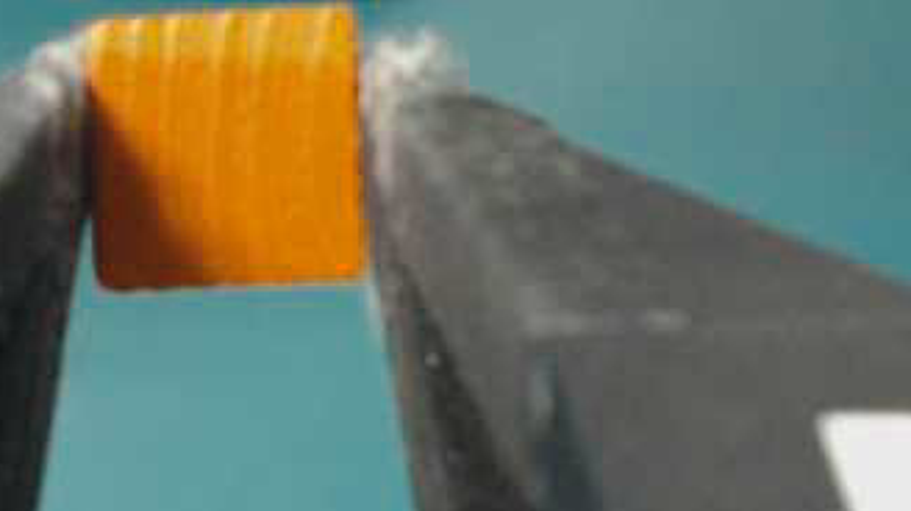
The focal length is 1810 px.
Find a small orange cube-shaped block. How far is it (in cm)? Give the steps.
Position in the image: (223, 143)
Edges: (90, 154), (362, 141)
Size in the image = sqrt((362 - 90)^2 + (154 - 141)^2) = 272 px
Physical size ≈ 2.2 cm
Distance = focal length * physical size / size in the image = 1810 * 2.2 / 272 = 14.6 cm
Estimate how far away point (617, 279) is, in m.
0.098
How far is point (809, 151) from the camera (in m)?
0.339
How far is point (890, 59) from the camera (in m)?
0.353
